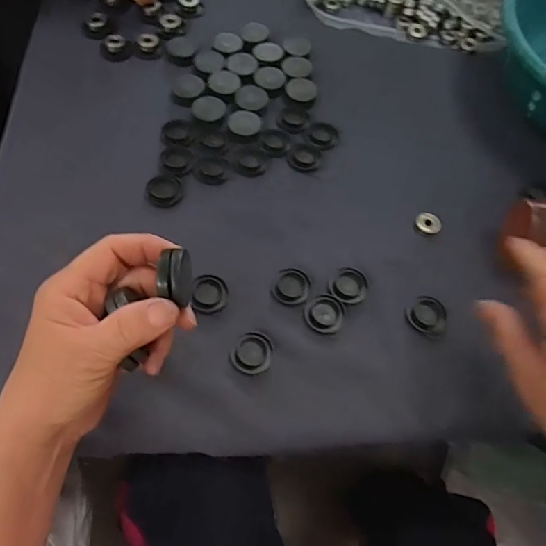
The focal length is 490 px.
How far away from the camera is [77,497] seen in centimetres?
46.0

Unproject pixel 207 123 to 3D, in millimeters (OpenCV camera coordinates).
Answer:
(-66, -150, 490)

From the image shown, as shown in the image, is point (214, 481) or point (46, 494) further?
point (214, 481)

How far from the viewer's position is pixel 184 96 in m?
0.506

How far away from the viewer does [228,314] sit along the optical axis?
1.289ft

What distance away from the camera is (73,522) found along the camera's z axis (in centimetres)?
43.6

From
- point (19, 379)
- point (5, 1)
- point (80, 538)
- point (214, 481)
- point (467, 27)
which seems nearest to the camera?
point (19, 379)

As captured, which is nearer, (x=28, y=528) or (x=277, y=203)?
(x=28, y=528)

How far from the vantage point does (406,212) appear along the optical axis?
0.448 m

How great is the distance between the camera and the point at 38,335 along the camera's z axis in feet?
0.849

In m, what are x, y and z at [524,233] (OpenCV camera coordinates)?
(0.205, -0.032, 0.397)

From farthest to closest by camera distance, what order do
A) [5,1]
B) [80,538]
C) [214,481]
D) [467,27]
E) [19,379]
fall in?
[5,1]
[467,27]
[80,538]
[214,481]
[19,379]

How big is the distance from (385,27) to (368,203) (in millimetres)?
283

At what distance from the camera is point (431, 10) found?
59.3 centimetres

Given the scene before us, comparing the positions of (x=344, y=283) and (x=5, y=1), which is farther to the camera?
(x=5, y=1)

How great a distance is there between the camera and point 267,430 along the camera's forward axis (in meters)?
0.355

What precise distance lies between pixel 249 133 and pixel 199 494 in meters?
0.330

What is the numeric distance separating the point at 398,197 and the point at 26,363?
33.7 cm

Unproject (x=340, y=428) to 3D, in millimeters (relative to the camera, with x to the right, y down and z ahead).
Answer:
(49, 114, 355)

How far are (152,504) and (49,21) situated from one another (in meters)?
0.529

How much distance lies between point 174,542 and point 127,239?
0.827ft

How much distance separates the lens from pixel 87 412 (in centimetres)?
26.5

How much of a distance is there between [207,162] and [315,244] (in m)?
0.133
